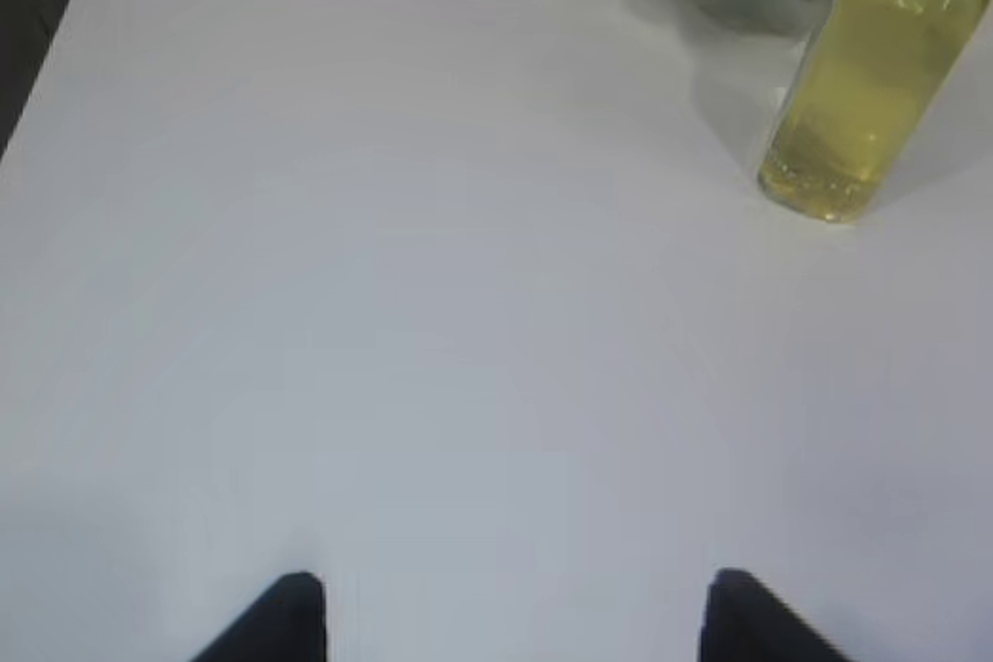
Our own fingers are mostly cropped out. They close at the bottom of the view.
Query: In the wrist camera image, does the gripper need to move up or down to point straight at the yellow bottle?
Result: up
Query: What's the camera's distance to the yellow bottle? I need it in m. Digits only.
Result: 0.398
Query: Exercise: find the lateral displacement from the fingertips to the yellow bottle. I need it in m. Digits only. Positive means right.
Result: 0.164
